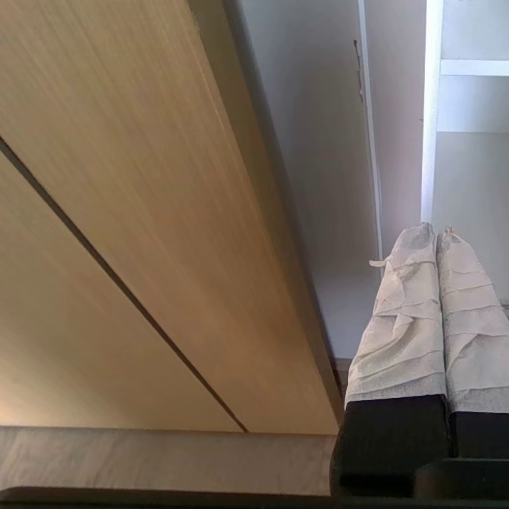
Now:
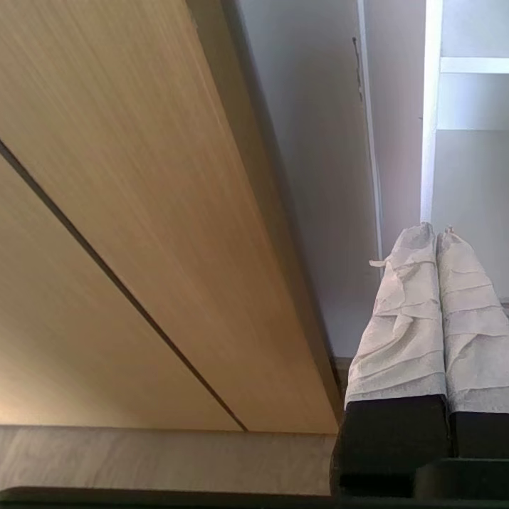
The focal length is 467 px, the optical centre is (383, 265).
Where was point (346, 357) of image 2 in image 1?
[346, 358]
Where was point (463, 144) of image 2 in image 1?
[464, 146]
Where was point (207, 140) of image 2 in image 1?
[209, 141]
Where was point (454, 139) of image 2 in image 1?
[454, 141]
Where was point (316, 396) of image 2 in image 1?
[316, 396]
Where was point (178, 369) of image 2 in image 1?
[179, 370]
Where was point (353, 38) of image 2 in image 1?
[354, 40]
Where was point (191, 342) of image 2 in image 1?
[192, 343]
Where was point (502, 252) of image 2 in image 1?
[503, 253]
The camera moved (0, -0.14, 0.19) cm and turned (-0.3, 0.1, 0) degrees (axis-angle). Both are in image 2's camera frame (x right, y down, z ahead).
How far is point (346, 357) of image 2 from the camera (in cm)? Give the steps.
Match in image 1: (346, 358)
Lens distortion: small
Without the rotation = (346, 358) rotated by (0.3, -0.1, 0) degrees = (345, 355)
Shift in y = 355 - 357 = -2 px, too small to triangulate
Depth by eye ≈ 74.2 cm
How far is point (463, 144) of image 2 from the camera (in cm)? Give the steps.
Match in image 1: (464, 146)
Lens distortion: small
Without the rotation = (464, 146) rotated by (0.3, -0.1, 0) degrees = (463, 143)
Shift in y = 143 - 144 = -1 px, too small to triangulate
Depth by eye ≈ 98.6 cm
